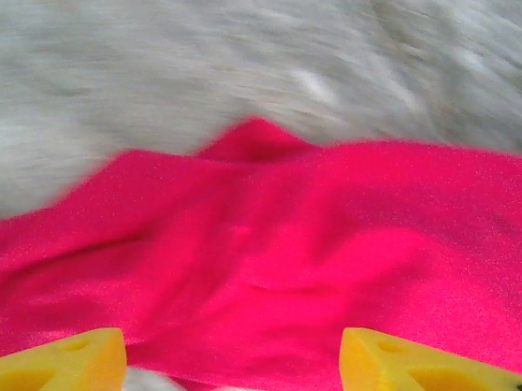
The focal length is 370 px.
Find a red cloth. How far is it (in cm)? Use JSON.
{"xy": [234, 256], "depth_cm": 18.9}
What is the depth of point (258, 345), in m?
0.201
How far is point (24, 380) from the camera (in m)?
0.072
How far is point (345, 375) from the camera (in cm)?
9.1
